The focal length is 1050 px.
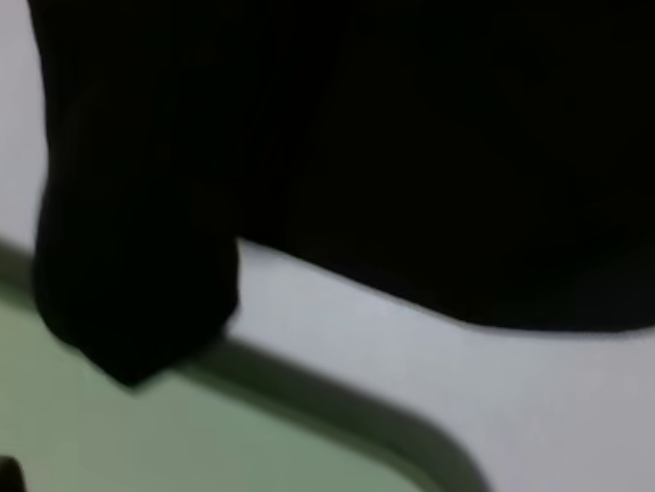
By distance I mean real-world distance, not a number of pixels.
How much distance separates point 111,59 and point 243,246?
5.9 cm

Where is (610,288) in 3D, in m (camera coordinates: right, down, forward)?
(0.065, 0.010, 0.242)

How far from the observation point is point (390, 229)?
10.03 inches

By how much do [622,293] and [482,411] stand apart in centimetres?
4.8

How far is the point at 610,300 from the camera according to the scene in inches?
9.56

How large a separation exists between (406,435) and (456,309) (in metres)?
0.04

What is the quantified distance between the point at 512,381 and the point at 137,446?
11.1 cm

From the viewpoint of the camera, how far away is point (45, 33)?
0.26 meters

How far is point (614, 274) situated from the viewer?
0.788ft

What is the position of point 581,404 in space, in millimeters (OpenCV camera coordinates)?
(62, 39, 256)

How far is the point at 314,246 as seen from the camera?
263 mm

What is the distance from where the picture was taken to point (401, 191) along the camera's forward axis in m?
0.25

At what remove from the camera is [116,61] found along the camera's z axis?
24.4 centimetres

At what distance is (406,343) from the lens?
0.872 ft

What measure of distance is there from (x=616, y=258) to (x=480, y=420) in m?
0.06

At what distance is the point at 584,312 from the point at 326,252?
2.54 inches

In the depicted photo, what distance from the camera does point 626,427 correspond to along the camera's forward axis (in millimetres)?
254

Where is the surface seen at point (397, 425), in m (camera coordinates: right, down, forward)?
(0.018, 0.047, 0.274)
